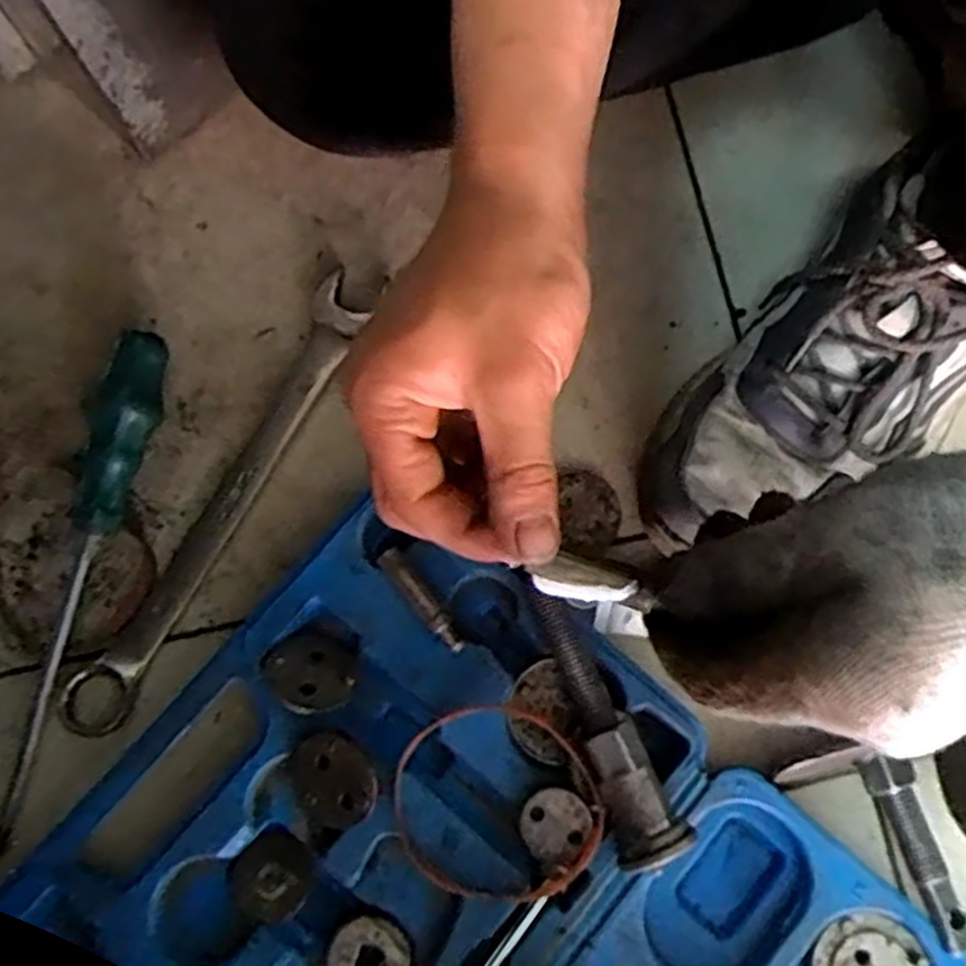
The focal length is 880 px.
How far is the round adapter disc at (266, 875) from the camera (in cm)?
38.3
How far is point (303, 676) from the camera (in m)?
0.390
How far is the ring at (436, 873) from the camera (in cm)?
37.3
